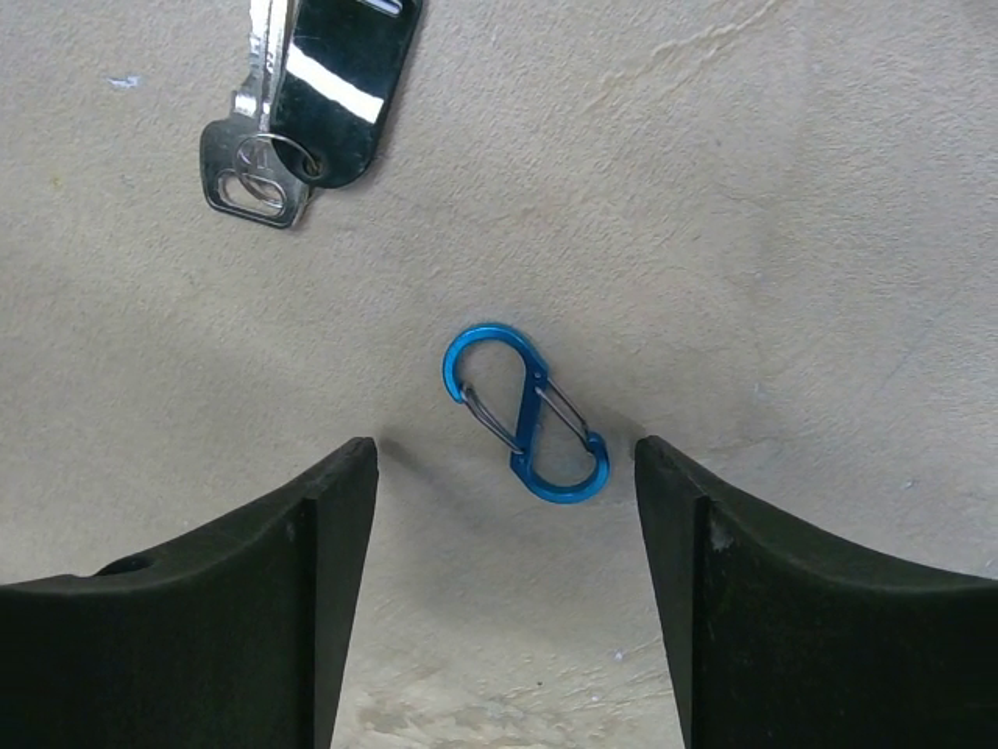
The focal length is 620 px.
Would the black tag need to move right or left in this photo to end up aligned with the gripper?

right

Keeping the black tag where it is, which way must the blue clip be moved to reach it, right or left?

left

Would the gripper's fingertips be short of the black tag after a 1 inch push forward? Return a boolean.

true

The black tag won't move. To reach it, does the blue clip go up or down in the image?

up

